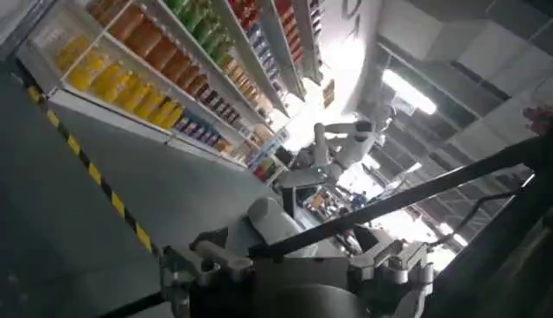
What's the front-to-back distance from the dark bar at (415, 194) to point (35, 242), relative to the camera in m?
0.32
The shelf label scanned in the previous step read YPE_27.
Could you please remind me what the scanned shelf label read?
It read YPE_27.
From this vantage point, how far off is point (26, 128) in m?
1.09
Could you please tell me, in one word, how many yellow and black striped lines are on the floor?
One
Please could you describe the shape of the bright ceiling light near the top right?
It is a long, thin, straight strip.
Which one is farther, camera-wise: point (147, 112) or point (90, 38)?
point (147, 112)
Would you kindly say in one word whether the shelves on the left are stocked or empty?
Stocked
